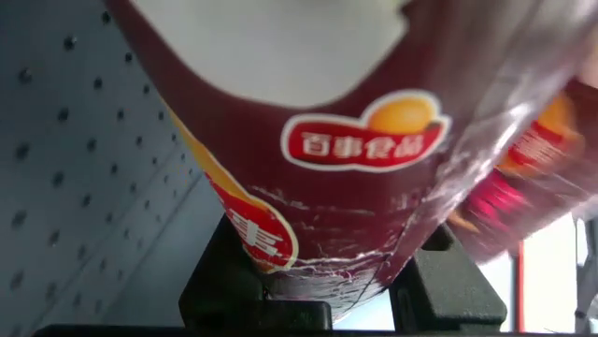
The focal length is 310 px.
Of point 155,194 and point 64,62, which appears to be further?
point 155,194

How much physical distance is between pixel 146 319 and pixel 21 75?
18.1 centimetres

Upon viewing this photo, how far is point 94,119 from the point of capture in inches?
6.74

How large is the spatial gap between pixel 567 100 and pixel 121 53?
0.212 meters

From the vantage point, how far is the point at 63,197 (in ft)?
0.548

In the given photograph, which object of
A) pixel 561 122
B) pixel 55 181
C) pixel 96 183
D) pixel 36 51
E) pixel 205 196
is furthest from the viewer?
pixel 205 196

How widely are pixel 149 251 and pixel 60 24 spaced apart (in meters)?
0.172

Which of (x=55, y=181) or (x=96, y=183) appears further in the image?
(x=96, y=183)

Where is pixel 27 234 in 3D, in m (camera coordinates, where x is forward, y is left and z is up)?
(0.155, 0.138, -0.032)

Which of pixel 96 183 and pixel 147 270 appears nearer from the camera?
pixel 96 183

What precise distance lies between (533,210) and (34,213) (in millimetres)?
245

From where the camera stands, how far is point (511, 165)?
136mm

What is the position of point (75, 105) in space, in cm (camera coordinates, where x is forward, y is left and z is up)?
(15.8, 11.5, 3.4)

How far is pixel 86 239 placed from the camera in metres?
0.190

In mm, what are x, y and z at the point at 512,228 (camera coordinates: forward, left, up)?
(159, -111, -30)

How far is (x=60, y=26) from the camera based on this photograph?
14.0 cm

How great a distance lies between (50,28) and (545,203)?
0.236 metres

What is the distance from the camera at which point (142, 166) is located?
216 mm

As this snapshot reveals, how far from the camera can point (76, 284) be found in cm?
19.2

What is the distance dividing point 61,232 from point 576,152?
0.249 meters

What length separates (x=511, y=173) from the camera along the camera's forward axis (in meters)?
0.138

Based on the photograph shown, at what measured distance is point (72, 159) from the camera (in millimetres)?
165

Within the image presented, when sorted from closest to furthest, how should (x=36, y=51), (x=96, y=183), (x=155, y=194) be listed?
(x=36, y=51), (x=96, y=183), (x=155, y=194)
